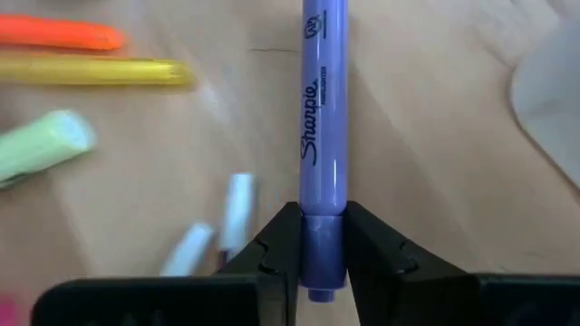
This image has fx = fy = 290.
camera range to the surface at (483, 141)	12 cm
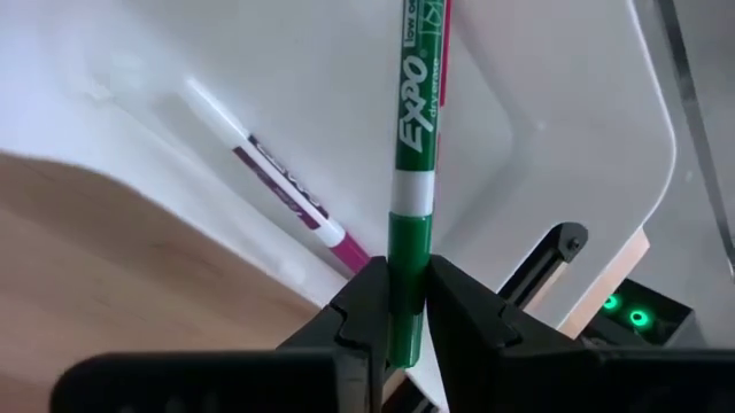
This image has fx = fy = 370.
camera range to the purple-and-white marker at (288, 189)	17 cm
